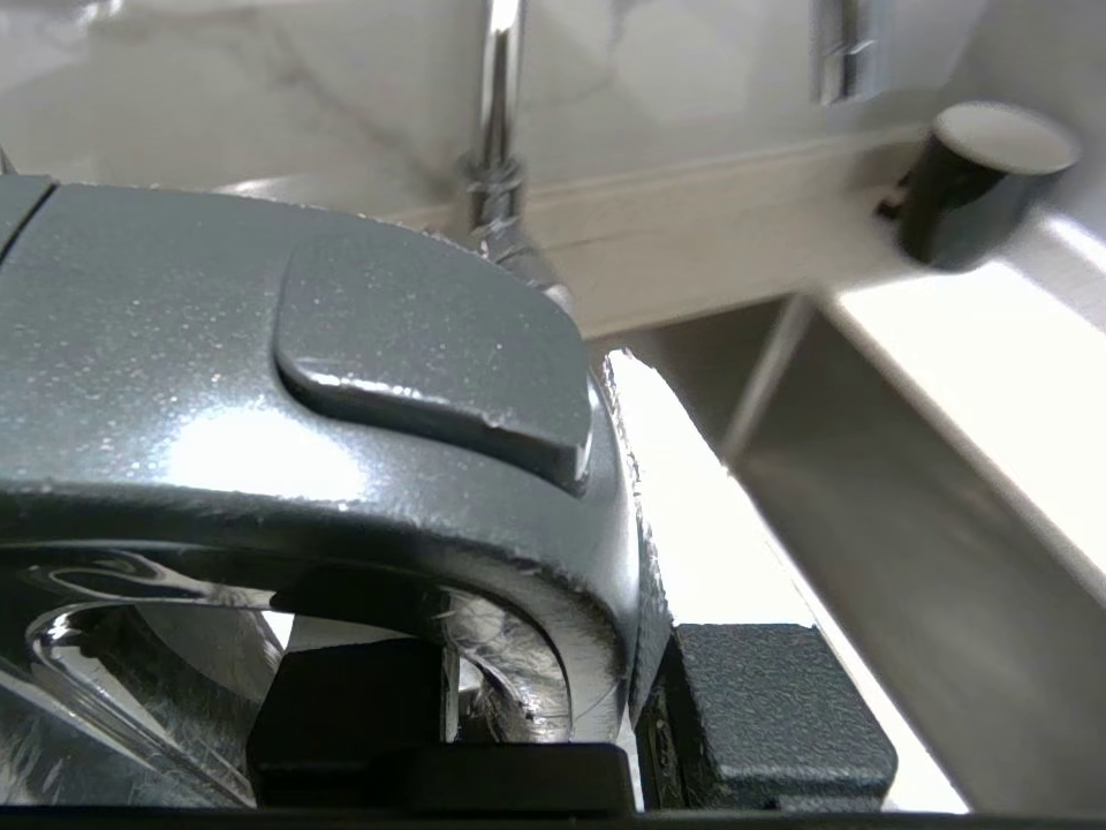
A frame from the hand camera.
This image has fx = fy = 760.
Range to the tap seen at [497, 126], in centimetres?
Roughly 41.9 centimetres.
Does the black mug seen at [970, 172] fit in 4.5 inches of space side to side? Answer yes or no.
Yes.
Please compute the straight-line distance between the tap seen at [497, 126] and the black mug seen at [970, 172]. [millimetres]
Roughly 343 millimetres.
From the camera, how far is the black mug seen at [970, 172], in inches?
Roughly 20.1 inches.
